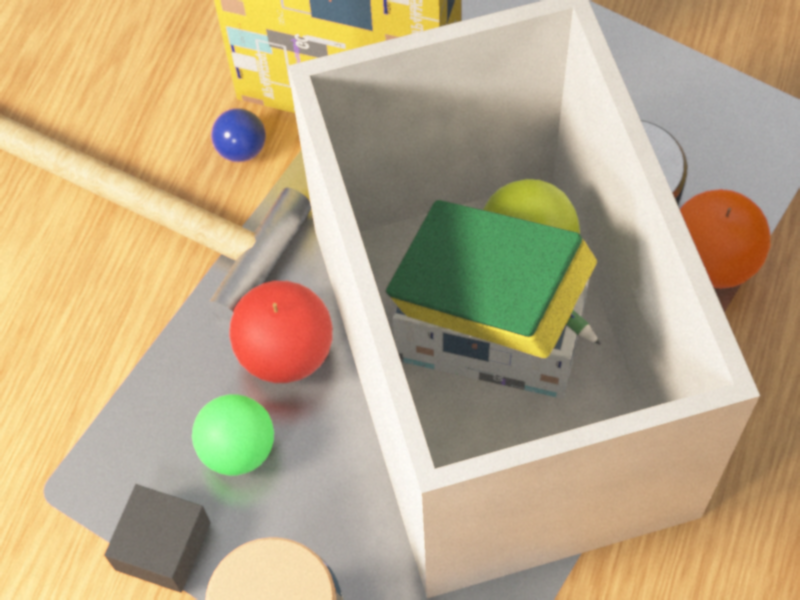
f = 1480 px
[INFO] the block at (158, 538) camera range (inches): 39.4
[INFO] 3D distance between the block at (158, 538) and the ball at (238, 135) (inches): 12.7
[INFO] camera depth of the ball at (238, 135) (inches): 45.0
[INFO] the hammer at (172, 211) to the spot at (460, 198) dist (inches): 8.7
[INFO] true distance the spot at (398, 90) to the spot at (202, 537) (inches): 13.3
